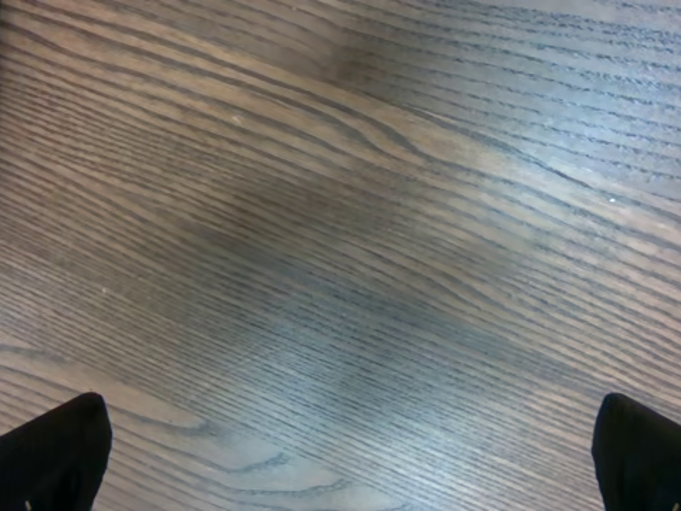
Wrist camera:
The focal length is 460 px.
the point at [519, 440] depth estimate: 19 cm
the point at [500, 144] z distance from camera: 17 cm
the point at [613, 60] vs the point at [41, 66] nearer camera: the point at [613, 60]
